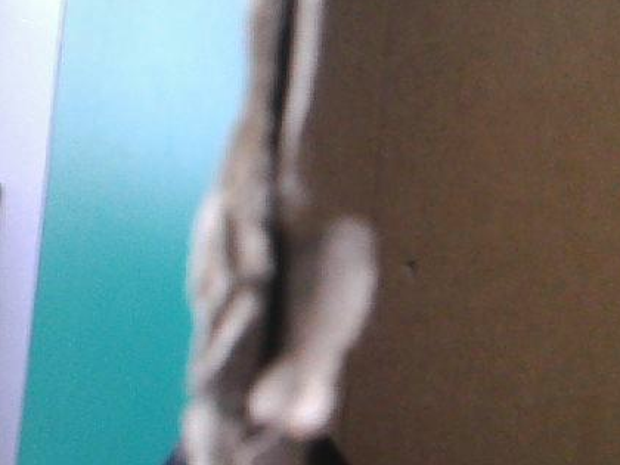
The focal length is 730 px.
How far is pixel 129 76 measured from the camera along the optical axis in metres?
0.500

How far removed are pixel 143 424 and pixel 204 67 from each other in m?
0.245

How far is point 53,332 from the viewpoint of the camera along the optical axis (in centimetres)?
56.0

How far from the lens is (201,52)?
1.501 feet

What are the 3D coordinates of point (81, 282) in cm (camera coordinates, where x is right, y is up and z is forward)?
(-17.1, -3.8, 53.7)

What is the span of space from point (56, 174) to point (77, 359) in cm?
14.3

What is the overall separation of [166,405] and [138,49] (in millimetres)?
242

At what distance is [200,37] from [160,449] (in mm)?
272

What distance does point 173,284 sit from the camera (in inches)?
18.73

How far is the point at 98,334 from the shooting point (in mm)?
525

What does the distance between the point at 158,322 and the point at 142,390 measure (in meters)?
0.052

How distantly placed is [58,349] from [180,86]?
235mm

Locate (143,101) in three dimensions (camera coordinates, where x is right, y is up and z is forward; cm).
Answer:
(-11.3, 9.0, 49.1)

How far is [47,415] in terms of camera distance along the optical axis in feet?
1.863

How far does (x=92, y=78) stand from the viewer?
526 millimetres

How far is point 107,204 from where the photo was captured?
1.696 feet

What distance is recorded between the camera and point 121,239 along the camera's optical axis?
1.664 ft

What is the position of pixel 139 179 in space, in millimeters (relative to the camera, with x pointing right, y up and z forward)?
(-117, 37, 495)
